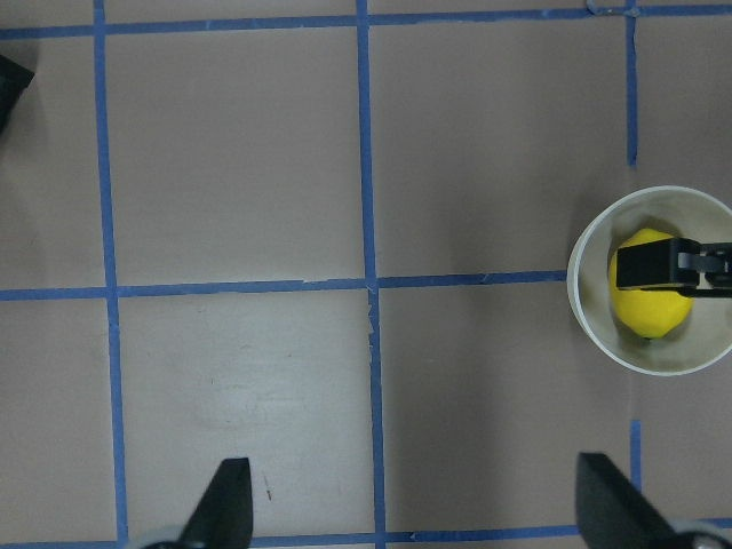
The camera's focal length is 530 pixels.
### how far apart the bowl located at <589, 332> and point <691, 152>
0.210 m.

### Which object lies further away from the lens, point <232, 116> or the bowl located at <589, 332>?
Point <232, 116>.

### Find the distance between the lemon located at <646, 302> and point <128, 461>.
0.477 m.

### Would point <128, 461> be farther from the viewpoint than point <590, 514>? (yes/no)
Yes.

